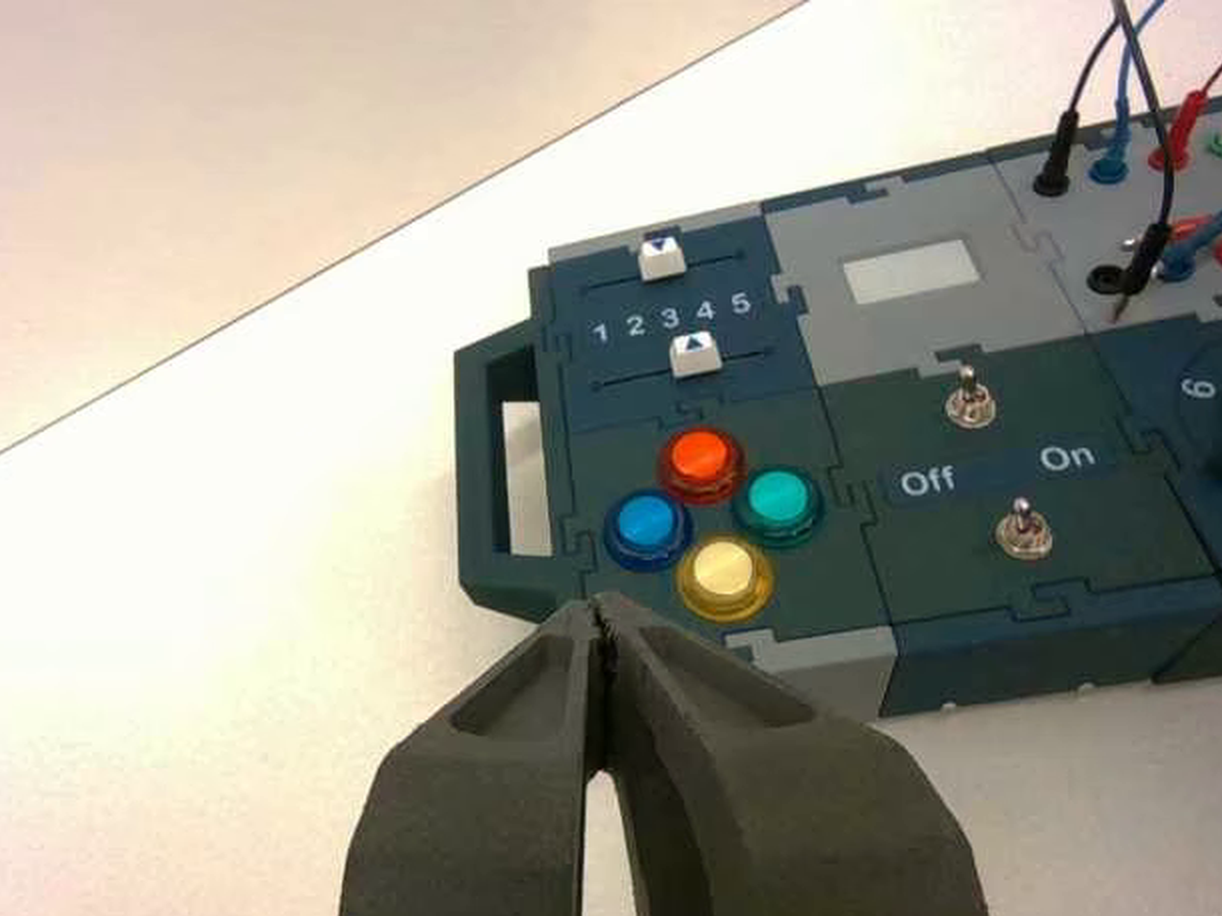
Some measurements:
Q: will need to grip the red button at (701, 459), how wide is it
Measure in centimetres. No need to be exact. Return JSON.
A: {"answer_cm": 3}
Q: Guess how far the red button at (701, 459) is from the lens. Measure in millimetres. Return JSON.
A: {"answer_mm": 324}
